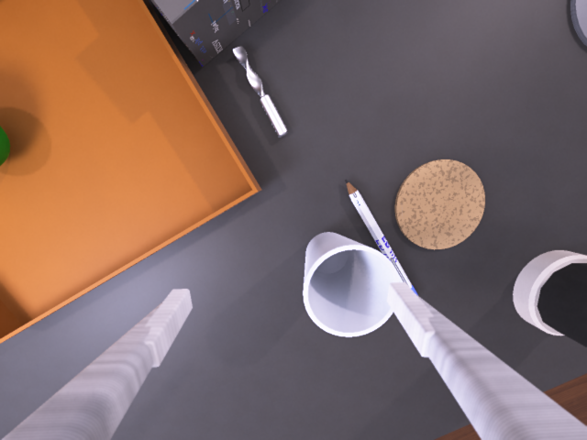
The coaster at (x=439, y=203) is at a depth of 23.9 centimeters.
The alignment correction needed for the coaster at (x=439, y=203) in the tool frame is 15.3 centimeters right and 0.6 centimeters up.
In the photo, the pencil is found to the right of the gripper.
